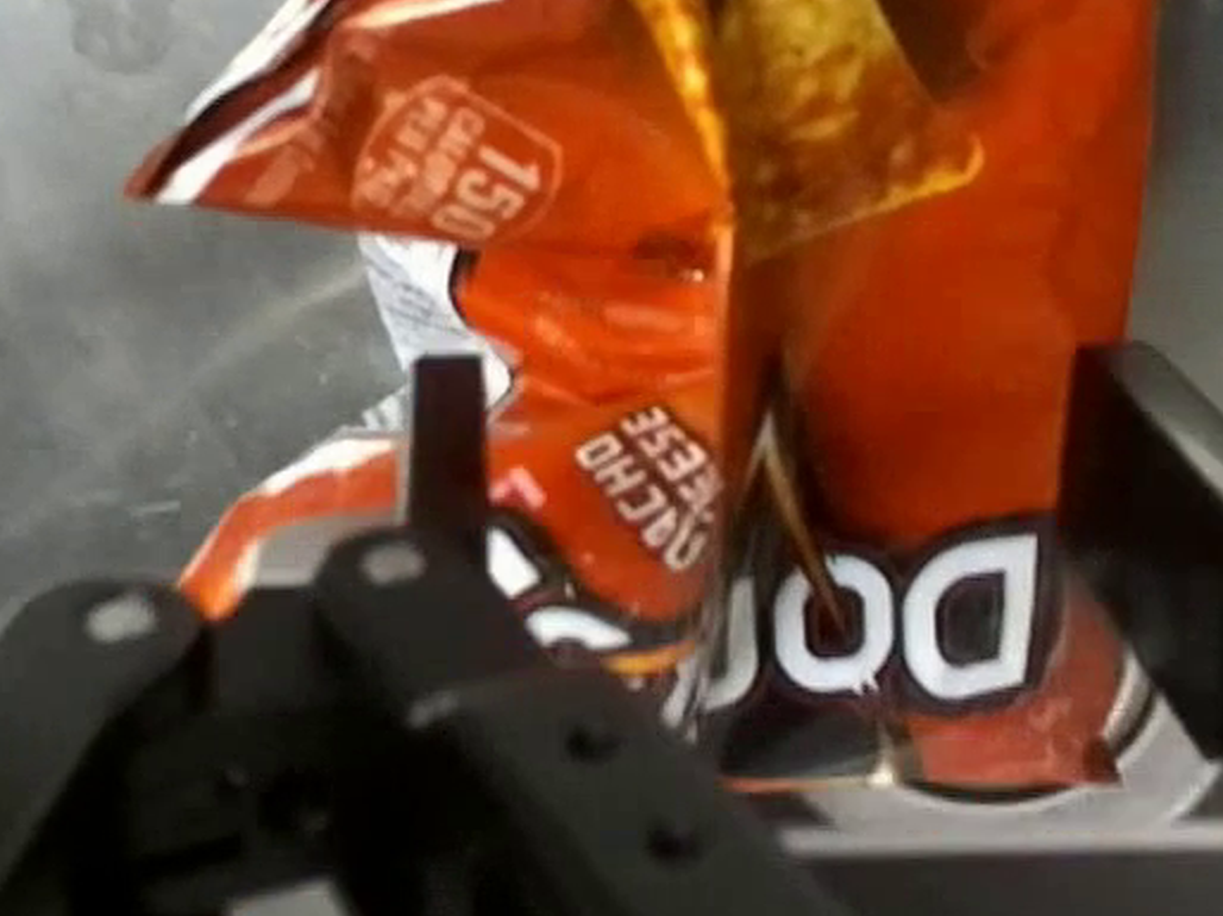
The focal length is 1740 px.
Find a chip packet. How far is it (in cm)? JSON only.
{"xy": [705, 91], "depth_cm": 17.2}
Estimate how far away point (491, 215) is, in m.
0.184
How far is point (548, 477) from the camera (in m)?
0.185
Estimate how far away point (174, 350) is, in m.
0.262
